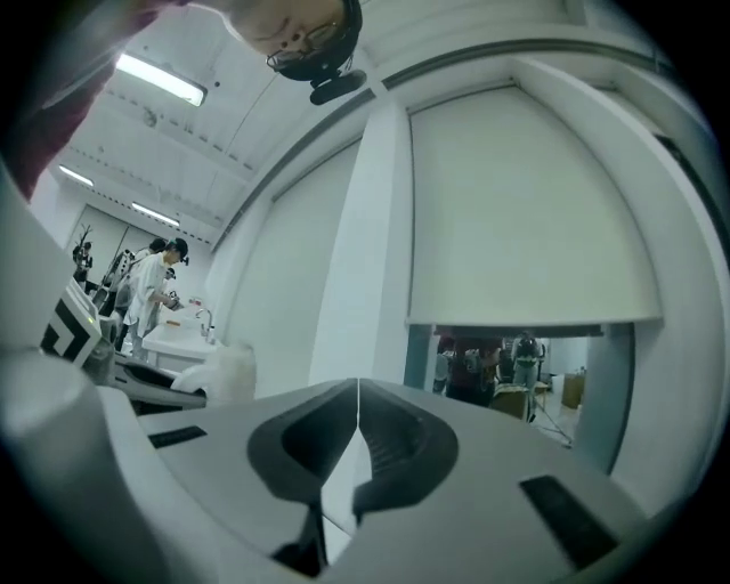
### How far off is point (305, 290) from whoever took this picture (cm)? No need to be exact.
87 cm

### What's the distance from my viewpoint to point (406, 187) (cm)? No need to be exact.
58 cm

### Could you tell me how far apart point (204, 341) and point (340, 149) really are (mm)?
1894 mm

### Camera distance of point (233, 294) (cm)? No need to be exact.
153 cm

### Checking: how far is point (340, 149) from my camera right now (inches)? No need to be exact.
48 in

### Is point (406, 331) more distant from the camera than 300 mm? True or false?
true

